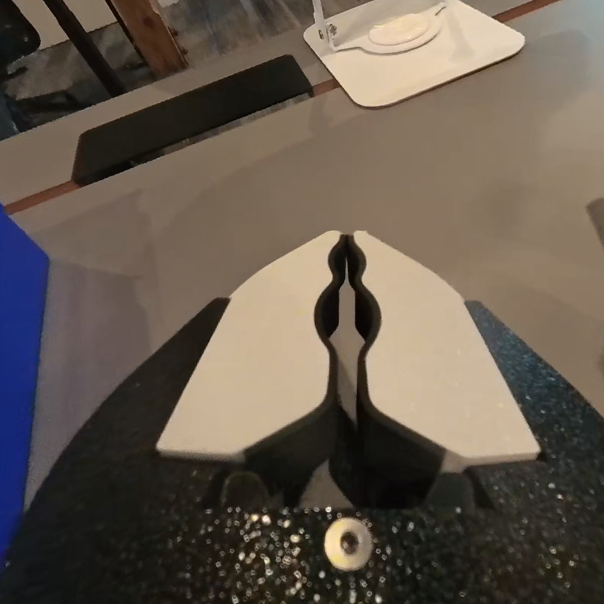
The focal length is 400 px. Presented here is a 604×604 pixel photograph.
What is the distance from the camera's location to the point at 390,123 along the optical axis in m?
0.318

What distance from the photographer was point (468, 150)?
274 mm

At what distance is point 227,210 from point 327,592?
0.294 m

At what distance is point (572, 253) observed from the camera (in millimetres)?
207

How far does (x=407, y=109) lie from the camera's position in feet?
1.052

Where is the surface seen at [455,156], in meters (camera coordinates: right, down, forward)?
(0.114, -0.108, 0.274)

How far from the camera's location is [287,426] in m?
0.071

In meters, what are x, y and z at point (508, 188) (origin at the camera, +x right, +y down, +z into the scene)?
(0.137, -0.075, 0.243)

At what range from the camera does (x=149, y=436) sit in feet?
0.235

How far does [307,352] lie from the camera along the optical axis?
0.274 ft

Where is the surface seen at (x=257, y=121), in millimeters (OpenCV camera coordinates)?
(-38, -175, 376)

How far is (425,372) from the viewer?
0.252 feet

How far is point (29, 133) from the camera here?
1.675ft
